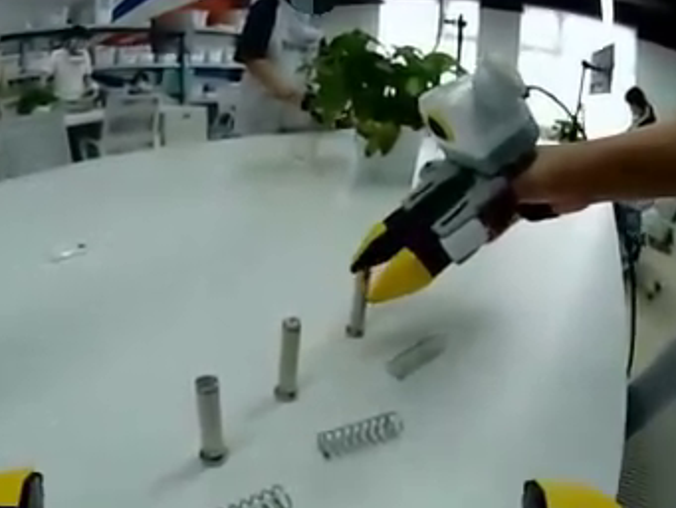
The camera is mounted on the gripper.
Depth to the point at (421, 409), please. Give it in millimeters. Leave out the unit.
266
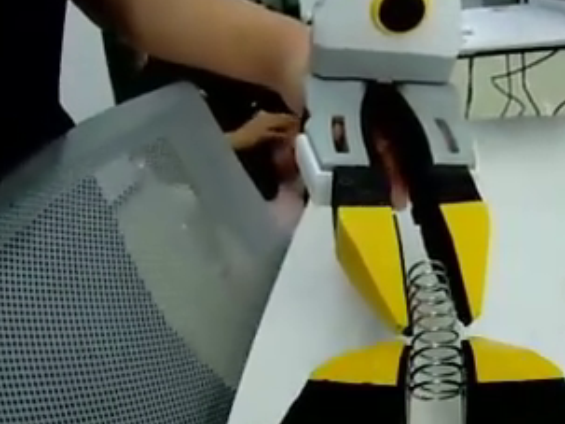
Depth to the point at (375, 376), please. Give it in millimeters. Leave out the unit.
89
